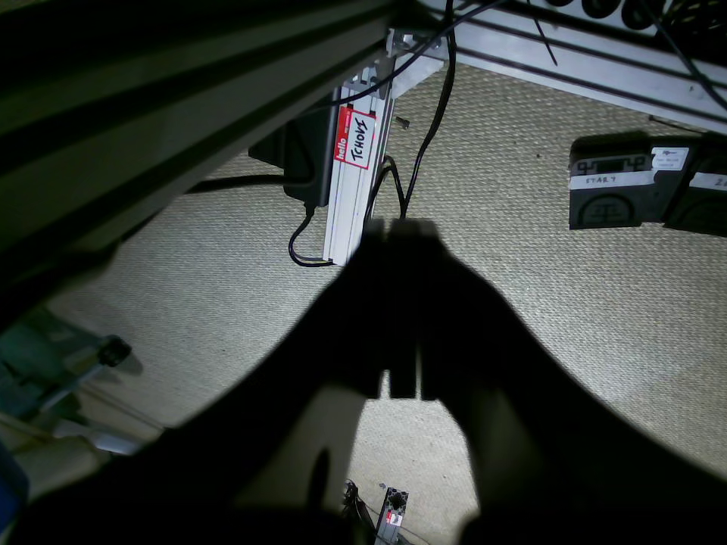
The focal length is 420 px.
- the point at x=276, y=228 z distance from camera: 0.798 metres
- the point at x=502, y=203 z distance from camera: 0.610 metres
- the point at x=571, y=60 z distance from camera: 0.409 metres
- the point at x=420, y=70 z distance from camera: 0.456 metres
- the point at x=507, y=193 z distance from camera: 0.598 metres
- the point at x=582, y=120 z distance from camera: 0.510 metres
